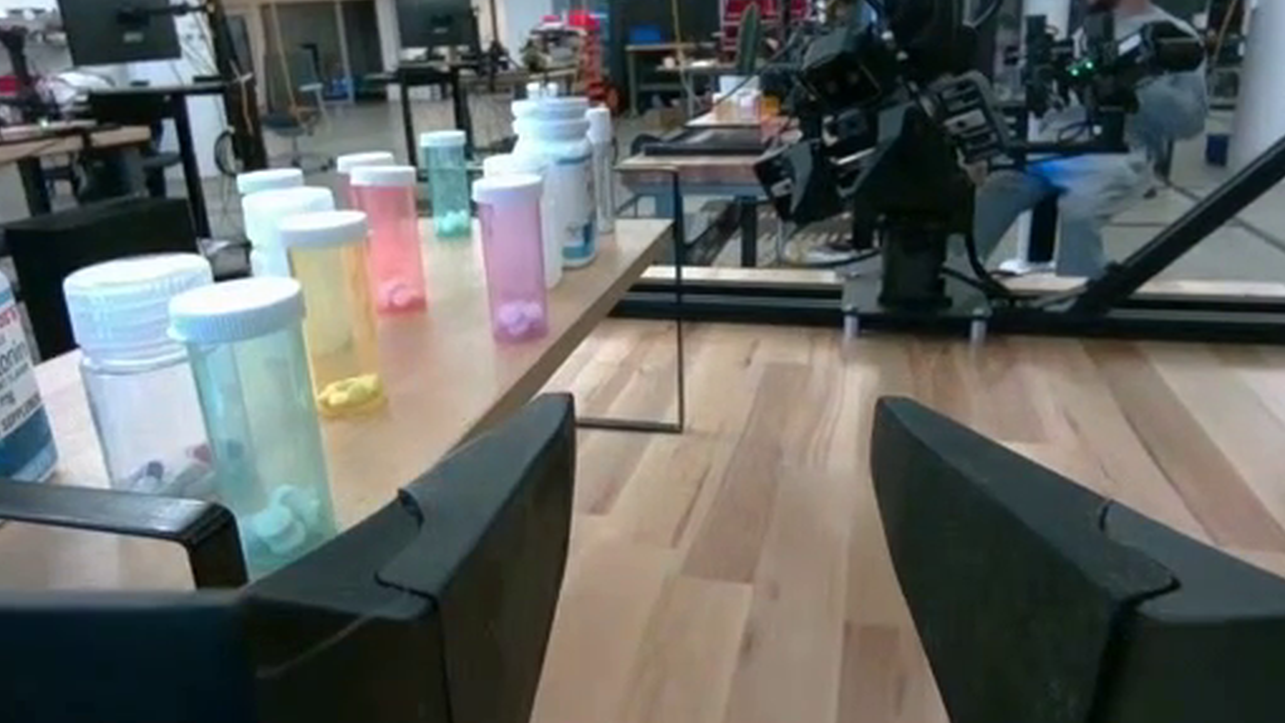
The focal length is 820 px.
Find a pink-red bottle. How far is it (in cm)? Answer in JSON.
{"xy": [512, 190], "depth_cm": 29.8}
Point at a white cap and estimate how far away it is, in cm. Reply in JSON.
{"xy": [238, 311], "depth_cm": 16.2}
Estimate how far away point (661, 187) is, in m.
1.803
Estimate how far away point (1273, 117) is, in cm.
384.4
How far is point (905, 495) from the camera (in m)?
0.094
